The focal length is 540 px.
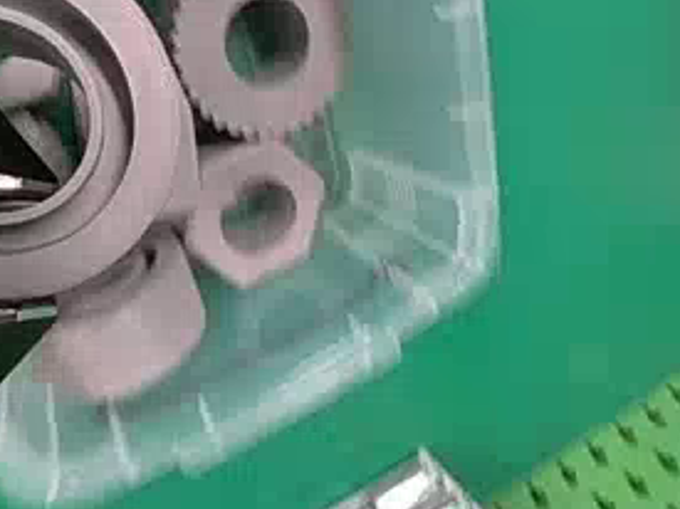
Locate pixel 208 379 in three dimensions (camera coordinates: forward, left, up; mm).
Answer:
(289, 73, -69)

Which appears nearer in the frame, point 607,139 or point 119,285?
point 119,285

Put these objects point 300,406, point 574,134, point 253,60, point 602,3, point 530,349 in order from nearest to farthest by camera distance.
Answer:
1. point 300,406
2. point 253,60
3. point 602,3
4. point 574,134
5. point 530,349

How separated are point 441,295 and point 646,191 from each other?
410mm

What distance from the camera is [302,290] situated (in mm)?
344

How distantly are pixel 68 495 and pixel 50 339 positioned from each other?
0.073m

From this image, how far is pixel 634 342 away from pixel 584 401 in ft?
0.313

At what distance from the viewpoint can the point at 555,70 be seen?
47.8 centimetres

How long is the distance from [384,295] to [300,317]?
0.051 meters

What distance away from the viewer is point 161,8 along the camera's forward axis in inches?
10.65

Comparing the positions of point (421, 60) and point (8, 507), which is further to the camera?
point (8, 507)

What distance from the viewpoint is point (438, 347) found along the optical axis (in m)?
0.539

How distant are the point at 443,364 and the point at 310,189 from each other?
0.288 meters

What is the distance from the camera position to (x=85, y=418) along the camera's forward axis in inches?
10.55

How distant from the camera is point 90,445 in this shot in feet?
0.825

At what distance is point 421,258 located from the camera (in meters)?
0.329

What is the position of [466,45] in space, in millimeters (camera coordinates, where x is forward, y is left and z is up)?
(253, -57, 96)

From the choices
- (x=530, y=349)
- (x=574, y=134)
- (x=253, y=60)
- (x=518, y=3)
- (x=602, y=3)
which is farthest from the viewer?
(x=530, y=349)

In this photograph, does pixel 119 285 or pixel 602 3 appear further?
pixel 602 3

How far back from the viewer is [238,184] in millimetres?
313

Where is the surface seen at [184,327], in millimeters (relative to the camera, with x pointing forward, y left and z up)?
(283, 85, -40)

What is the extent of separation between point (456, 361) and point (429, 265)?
0.268 meters

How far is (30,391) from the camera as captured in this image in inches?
9.95
